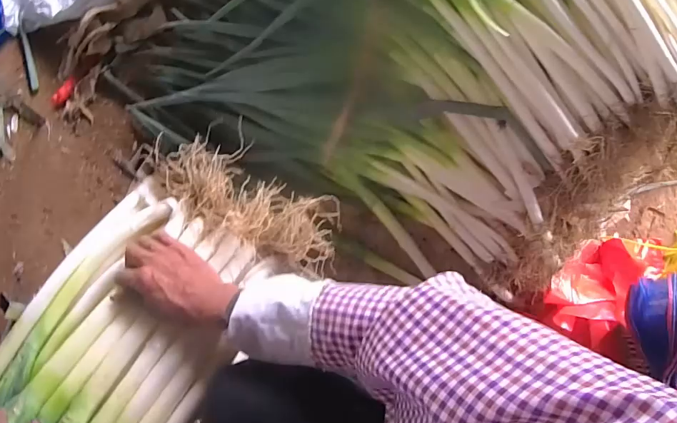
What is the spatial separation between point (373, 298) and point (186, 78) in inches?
30.71

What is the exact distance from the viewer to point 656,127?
1.722 feet

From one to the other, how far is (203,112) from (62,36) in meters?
0.629

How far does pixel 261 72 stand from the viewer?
0.829 meters

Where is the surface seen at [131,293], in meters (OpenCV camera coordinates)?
(-0.241, 0.100, 0.464)

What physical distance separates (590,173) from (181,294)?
58.8 cm

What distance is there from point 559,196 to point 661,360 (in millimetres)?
462

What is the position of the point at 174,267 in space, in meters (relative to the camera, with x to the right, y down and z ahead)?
(-0.185, 0.066, 0.470)

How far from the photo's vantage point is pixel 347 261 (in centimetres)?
89.4

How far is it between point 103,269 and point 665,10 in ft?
2.924

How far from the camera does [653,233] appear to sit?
0.929m

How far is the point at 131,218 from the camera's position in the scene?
55.1 cm

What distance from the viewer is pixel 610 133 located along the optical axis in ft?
1.824

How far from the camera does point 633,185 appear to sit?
36.68 inches

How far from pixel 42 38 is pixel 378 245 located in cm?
124.3

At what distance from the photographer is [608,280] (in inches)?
32.81

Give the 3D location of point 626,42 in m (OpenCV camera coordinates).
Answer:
(0.439, -0.252, 0.532)

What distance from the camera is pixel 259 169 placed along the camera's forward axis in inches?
38.51
